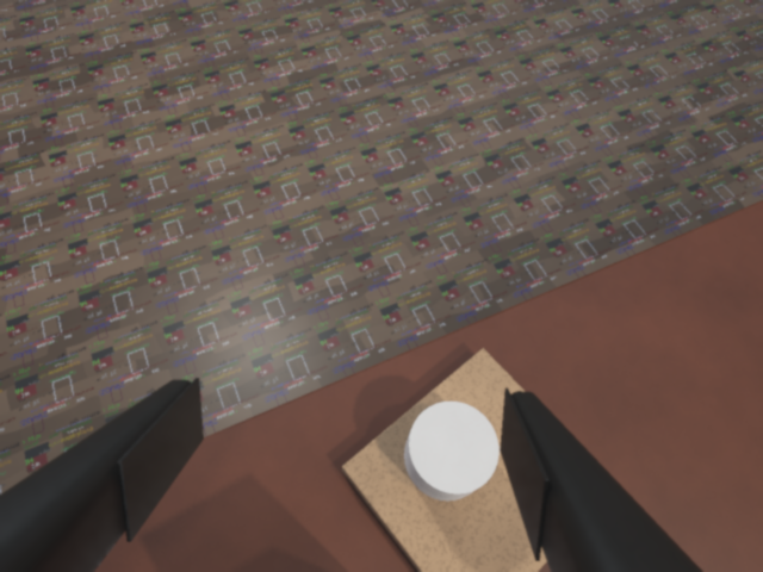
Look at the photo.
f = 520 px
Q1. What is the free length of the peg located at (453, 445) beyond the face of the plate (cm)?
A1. 3.0 centimetres

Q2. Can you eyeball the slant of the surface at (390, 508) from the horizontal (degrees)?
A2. 0 deg

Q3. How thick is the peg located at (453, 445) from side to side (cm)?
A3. 4.5 centimetres

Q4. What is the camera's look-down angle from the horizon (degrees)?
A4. 61 deg

